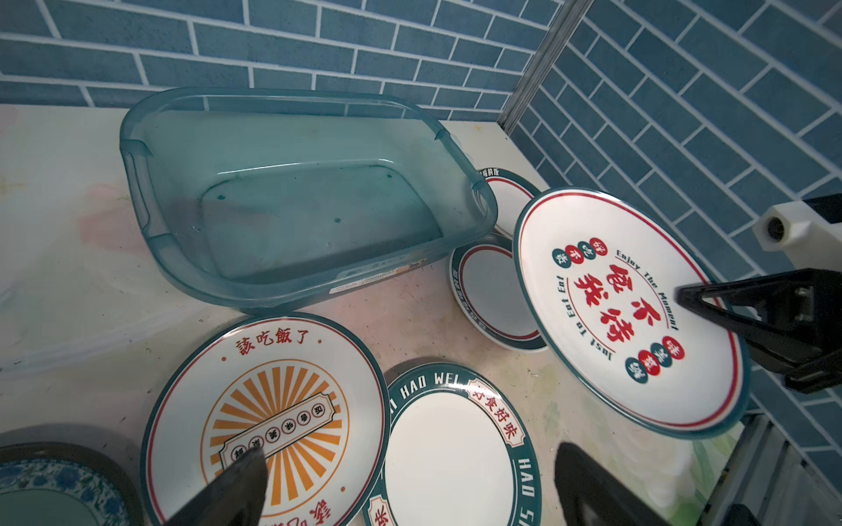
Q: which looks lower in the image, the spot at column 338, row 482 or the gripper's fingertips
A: the spot at column 338, row 482
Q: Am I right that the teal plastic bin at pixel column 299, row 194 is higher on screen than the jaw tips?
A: yes
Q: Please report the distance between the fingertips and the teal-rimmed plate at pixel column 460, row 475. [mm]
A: 231 mm
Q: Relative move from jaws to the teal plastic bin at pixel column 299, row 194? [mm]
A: left by 144 mm / up by 11 mm / forward by 324 mm
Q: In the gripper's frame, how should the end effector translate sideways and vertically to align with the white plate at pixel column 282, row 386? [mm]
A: left by 117 mm / down by 112 mm
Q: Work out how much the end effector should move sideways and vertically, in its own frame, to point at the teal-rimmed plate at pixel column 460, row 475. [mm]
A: right by 47 mm / down by 197 mm
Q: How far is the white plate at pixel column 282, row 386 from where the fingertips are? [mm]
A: 212 mm
